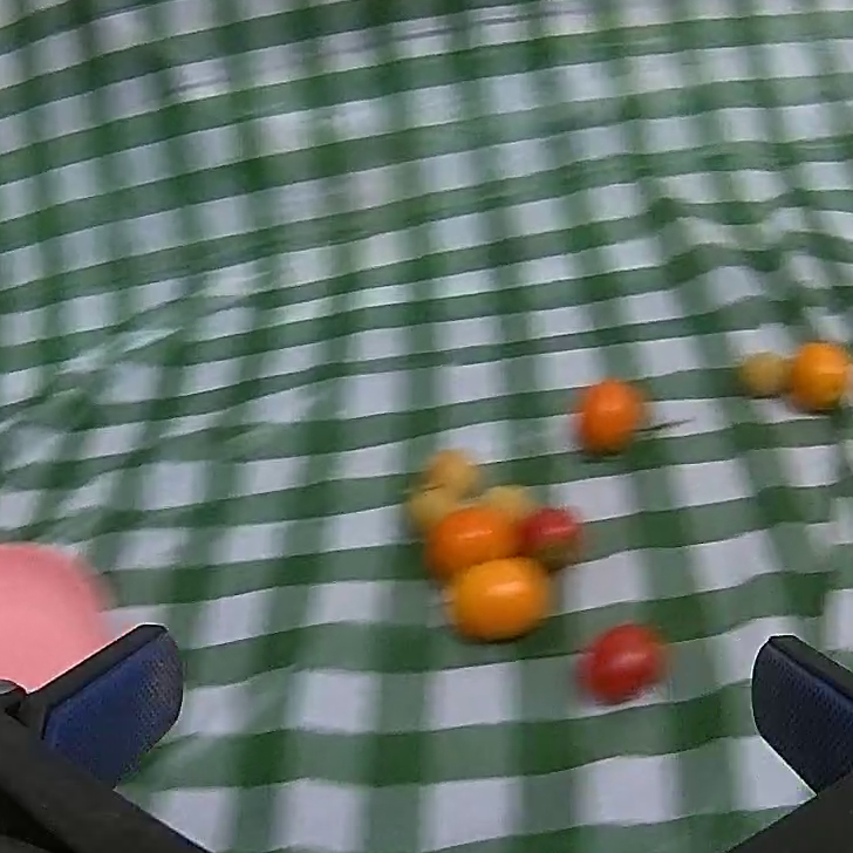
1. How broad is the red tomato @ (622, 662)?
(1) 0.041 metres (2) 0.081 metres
(1)
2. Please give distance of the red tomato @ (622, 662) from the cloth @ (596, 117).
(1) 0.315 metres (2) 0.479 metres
(2)
